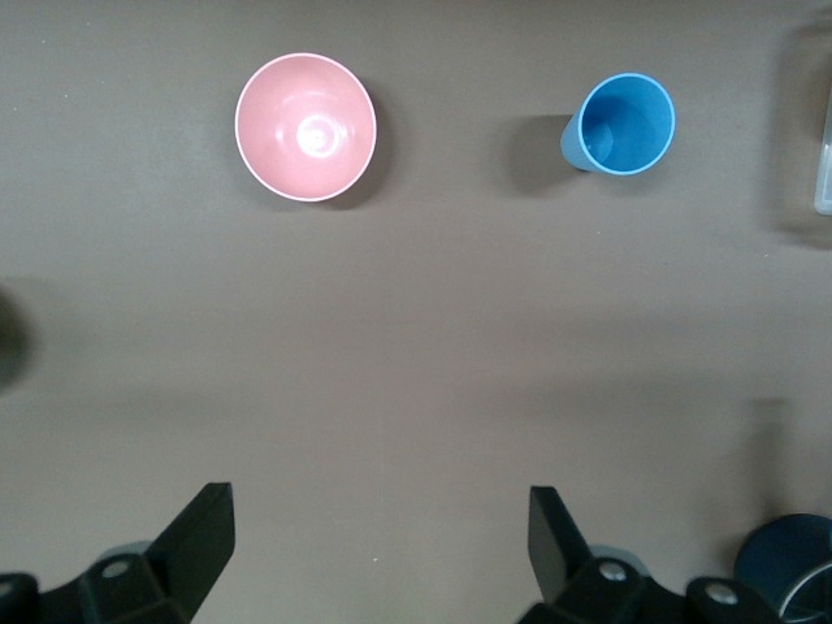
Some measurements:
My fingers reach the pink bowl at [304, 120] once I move 10.3 centimeters left, 21.7 centimeters up and 38.0 centimeters forward.
